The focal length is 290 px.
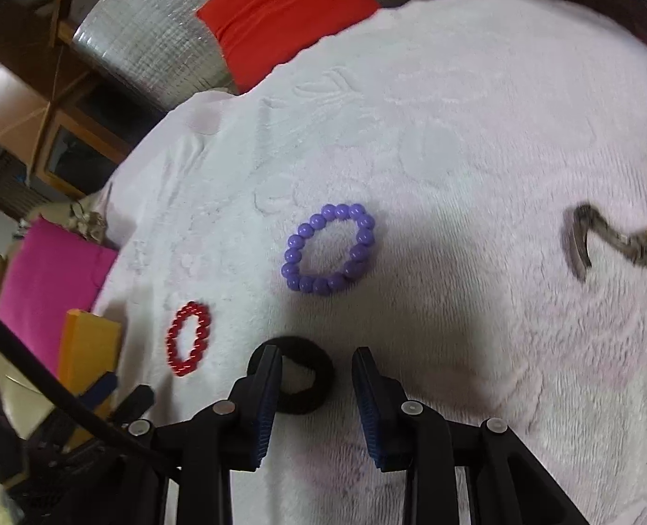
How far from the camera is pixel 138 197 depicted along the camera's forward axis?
52.8cm

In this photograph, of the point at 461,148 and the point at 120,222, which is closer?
the point at 461,148

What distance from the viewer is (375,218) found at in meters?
0.16

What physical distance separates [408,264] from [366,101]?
16.2 centimetres

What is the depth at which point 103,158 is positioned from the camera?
0.74 m

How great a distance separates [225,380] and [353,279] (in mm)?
103

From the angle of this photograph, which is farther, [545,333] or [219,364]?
[219,364]

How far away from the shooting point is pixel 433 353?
0.11 m

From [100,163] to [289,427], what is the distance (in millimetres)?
1106

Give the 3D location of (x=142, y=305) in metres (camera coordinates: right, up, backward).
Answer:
(-0.217, -0.049, -0.291)

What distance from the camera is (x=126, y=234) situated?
0.58 m

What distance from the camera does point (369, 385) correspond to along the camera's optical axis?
90mm

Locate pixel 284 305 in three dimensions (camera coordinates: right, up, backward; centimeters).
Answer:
(-2.2, -2.5, -16.3)

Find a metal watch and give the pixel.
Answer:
(616, 241)

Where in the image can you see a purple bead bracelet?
(330, 249)

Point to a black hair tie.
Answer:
(304,386)

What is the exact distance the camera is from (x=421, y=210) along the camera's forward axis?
5.64 inches

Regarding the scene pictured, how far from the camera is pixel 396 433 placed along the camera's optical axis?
0.231 ft

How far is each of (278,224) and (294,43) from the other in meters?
0.55

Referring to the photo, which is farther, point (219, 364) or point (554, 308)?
point (219, 364)
